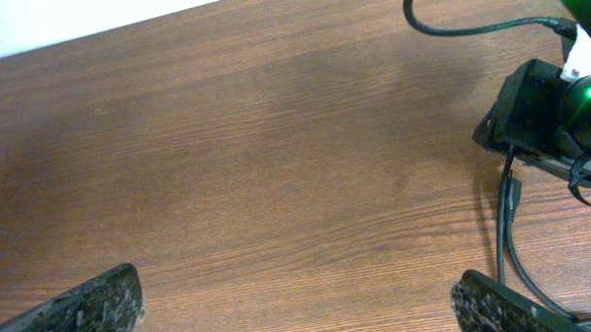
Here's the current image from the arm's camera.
The point at <103, 306> has a depth from the camera of 7.7 cm.
Ranking the point at <28, 107> and the point at <476, 283> by depth, the farther comes out as the point at <28, 107>.
The range from the camera to the point at <466, 188> is 33.5 cm.
The camera's distance to the point at <148, 159> comes out to 42.8 cm.
The point at <376, 316> sits 30.7 cm from the camera.
The Euclidean distance from the point at <476, 283> to the point at <230, 152> measures 35.0 cm.
By my estimate, the point at <230, 152> is 40.8 cm from the camera.
